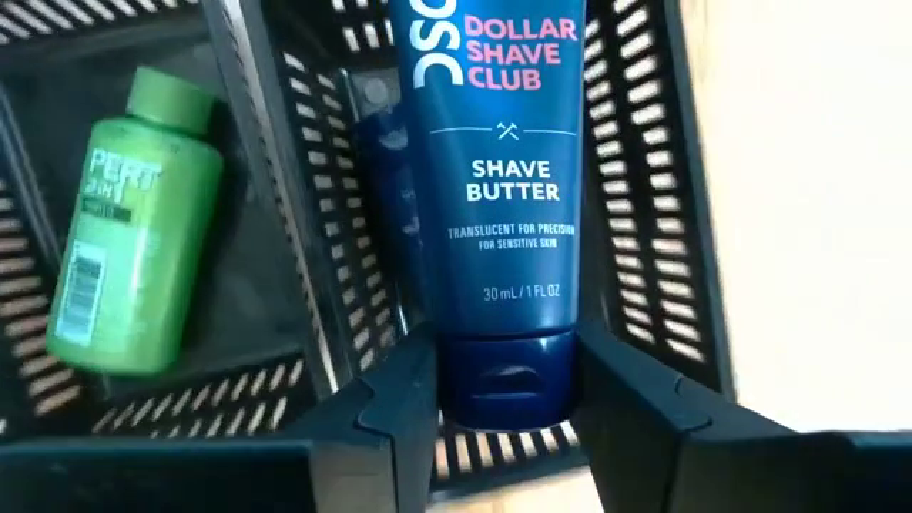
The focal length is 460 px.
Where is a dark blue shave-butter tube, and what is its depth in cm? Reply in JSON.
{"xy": [493, 185], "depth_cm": 8.0}
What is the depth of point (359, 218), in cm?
15.7
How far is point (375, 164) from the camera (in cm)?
14.7
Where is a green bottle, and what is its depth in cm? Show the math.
Pixel: (136, 234)
Opposite edges: (107, 373), (175, 76)
Apparent span = sqrt((175 - 107)^2 + (373 - 76)^2) = 305 px
True span: about 9.7 cm
Depth = focal length * true span / apparent span = 460 * 9.7 / 305 = 14.6 cm
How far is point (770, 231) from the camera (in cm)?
19.0
